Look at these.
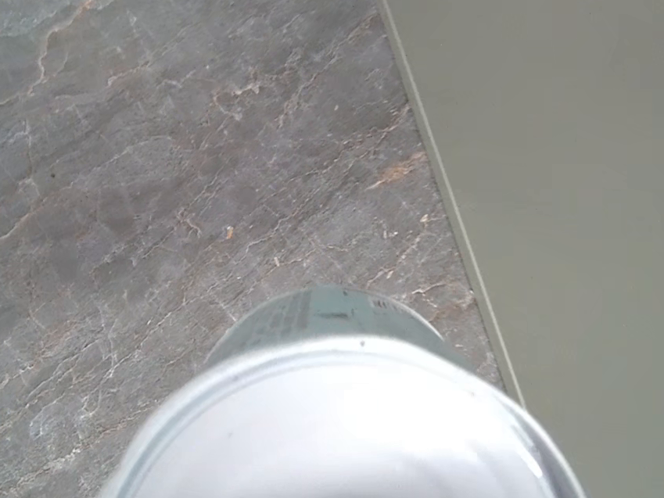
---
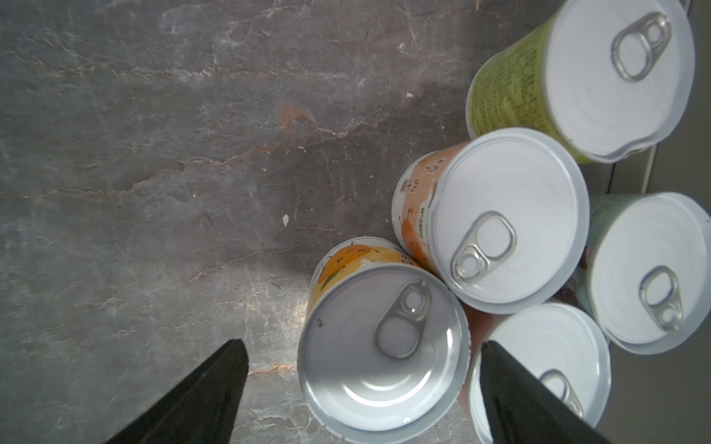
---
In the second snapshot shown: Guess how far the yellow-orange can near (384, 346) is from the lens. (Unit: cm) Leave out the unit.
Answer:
10.4
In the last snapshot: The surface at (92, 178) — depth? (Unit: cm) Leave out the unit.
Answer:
13.8
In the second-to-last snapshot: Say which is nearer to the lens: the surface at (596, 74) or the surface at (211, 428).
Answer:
surface at (211, 428)
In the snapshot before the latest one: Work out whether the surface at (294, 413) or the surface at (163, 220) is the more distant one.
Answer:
surface at (163, 220)
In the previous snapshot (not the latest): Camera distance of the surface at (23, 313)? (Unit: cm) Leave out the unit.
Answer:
35.8
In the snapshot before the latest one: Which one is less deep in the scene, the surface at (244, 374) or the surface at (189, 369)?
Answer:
surface at (244, 374)
